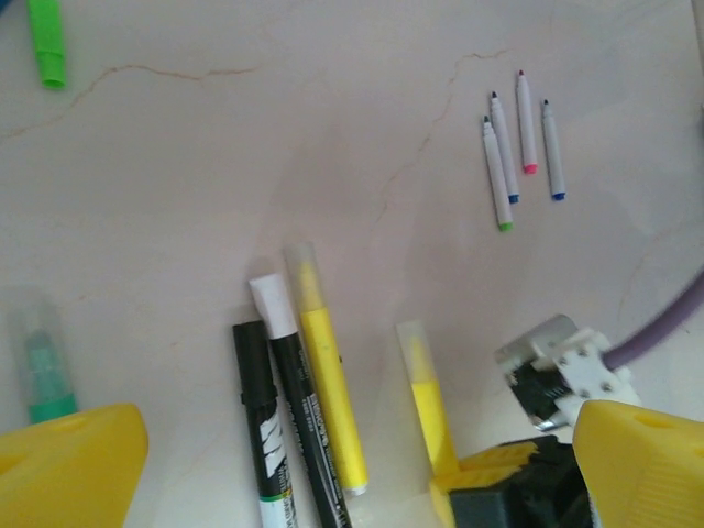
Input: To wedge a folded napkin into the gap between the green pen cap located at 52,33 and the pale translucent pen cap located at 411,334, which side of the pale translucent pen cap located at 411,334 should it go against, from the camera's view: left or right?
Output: left
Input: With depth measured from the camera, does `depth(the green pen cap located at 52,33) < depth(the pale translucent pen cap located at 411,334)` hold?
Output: yes
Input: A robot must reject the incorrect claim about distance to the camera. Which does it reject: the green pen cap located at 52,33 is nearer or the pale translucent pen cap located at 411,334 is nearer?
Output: the pale translucent pen cap is nearer
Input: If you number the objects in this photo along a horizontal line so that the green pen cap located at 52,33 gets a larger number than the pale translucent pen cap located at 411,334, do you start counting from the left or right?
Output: right
